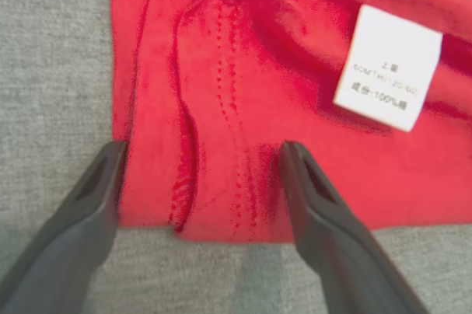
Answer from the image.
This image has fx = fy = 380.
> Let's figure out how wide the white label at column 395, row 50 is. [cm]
2.5
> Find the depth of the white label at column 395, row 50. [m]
0.109
